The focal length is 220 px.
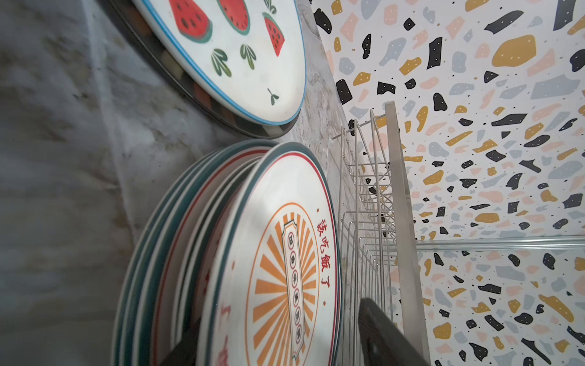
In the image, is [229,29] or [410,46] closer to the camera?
[229,29]

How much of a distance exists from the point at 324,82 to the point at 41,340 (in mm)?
449

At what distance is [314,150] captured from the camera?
336mm

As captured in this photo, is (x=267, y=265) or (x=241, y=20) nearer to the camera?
(x=267, y=265)

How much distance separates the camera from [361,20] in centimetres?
45.0

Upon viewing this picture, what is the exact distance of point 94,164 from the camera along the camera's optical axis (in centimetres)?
9.9

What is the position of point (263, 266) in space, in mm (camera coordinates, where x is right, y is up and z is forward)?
(-18, -48, 131)

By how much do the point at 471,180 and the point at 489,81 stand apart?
0.284 metres

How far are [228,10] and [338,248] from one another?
224mm

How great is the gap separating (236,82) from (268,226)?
103 millimetres

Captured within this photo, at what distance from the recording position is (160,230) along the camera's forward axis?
0.089 meters

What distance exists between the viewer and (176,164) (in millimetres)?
134

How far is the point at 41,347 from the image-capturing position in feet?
0.253

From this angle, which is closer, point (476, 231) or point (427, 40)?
point (427, 40)

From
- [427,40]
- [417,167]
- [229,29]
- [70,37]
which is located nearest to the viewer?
[70,37]

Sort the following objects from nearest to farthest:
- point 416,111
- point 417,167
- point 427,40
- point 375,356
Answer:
point 375,356 → point 427,40 → point 416,111 → point 417,167

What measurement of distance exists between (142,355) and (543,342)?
1013 millimetres

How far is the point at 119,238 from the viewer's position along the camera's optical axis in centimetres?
10.3

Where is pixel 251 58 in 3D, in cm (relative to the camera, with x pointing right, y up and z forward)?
(-3.5, 9.9, 18.8)

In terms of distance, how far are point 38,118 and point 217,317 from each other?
0.102m

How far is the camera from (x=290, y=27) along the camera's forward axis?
0.822 feet

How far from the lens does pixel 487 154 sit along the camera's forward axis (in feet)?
1.911

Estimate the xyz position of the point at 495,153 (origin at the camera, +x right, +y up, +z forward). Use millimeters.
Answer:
(532, 70, 576)
